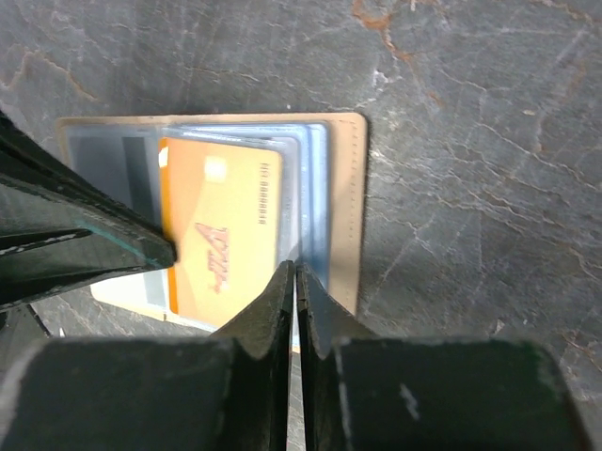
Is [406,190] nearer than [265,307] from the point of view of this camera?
No

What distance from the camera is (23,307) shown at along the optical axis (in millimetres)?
294

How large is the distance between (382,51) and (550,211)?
7.8cm

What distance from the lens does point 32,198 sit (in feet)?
0.444

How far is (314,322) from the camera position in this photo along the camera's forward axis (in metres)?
0.086

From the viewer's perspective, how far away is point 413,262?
13.8cm

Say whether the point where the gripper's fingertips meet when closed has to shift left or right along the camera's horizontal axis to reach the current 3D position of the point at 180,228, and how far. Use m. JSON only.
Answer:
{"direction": "left", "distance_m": 0.051}

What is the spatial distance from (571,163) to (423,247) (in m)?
0.052

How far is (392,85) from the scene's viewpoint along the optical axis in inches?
5.21

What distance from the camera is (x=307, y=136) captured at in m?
0.137

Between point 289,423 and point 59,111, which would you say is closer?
point 289,423

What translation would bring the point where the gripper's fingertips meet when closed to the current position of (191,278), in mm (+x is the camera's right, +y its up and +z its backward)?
(-48, -6, -21)

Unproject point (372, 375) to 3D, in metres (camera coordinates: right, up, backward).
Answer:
(0.006, -0.013, -0.032)

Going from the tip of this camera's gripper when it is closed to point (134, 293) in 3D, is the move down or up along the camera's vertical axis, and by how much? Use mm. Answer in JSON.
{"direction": "down", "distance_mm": 19}

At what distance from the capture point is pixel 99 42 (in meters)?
0.205

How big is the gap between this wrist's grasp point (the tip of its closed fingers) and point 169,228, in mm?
62

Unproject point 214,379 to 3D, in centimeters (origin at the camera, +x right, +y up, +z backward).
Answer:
(-0.7, -1.3, -3.2)

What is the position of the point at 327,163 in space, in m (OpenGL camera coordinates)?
(0.011, 0.024, -0.139)

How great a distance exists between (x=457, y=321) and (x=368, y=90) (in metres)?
0.091

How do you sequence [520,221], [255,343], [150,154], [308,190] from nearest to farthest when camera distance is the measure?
1. [255,343]
2. [520,221]
3. [308,190]
4. [150,154]

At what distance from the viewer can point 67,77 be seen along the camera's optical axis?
0.735ft

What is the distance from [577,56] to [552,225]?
50 millimetres

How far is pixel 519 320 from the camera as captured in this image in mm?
124

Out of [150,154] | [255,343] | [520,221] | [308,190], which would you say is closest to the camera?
[255,343]

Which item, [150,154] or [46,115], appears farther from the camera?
[46,115]

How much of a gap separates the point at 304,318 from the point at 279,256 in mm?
63

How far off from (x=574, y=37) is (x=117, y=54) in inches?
8.10
